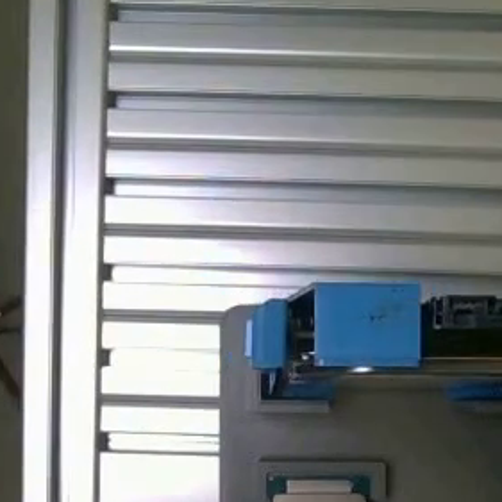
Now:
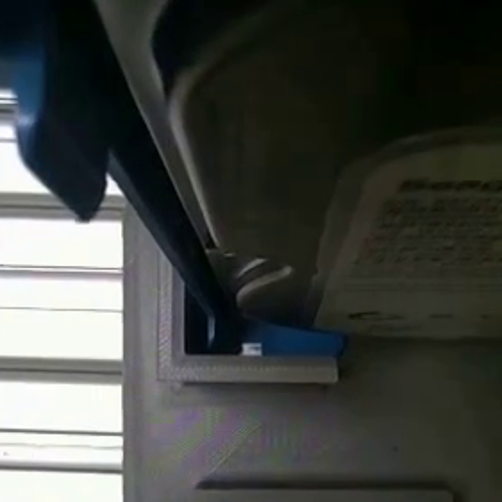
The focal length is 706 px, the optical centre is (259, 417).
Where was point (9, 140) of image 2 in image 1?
[160, 282]
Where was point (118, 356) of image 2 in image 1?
[217, 394]
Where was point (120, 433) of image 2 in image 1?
[217, 434]
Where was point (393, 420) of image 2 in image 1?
[358, 428]
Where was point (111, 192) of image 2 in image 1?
[213, 310]
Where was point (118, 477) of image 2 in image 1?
[216, 457]
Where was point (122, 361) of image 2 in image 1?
[219, 397]
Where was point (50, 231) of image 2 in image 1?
[181, 329]
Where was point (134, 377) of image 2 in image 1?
[227, 406]
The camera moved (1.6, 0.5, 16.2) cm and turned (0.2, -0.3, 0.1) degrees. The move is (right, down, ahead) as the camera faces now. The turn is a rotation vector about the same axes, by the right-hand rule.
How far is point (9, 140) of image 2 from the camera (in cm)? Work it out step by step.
In image 1: (160, 282)
Lens distortion: small
Corrected for the turn = (160, 282) rotated by (-0.2, 0.3, -0.1) degrees = (164, 285)
Shift in x = 164 - 9 = 155 px
Pixels from centre = 164 - 259 = -95 px
Depth = (focal length · move right - pixels from centre · move ahead) / shift = (706 · 1.6 - (-95) · 16.2) / 155 = (1129.6 - (-1539)) / 155 = 2668.6 / 155 = 17.2 cm
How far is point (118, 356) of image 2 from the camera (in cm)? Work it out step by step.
In image 1: (217, 394)
Lens distortion: small
Corrected for the turn = (217, 394) rotated by (-0.2, 0.3, -0.1) degrees = (221, 397)
Shift in x = 221 - 118 = 103 px
Pixels from centre = 221 - 259 = -38 px
Depth = (focal length · move right - pixels from centre · move ahead) / shift = (706 · 1.6 - (-38) · 16.2) / 103 = (1129.6 - (-615.6)) / 103 = 1745.2 / 103 = 16.9 cm
